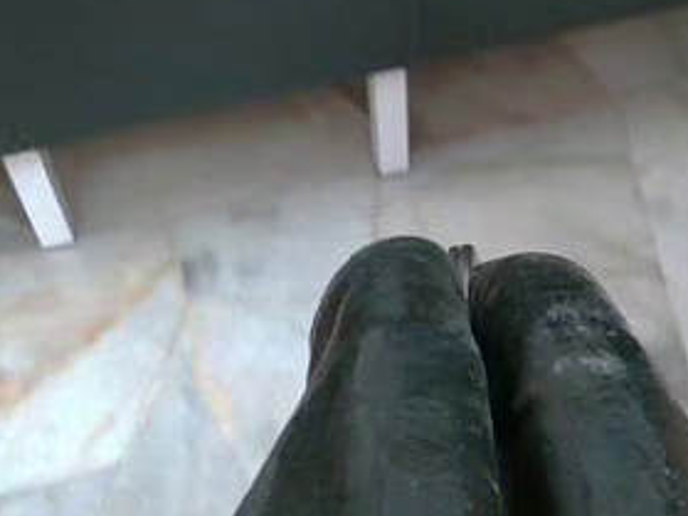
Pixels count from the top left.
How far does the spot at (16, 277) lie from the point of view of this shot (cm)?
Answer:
about 112.3 cm
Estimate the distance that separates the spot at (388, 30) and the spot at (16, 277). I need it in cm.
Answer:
about 50.1 cm
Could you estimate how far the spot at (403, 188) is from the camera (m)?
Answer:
about 1.175 m
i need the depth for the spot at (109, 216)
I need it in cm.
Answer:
about 117.6 cm
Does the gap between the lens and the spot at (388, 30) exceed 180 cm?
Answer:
no
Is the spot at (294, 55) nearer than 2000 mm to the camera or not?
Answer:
yes
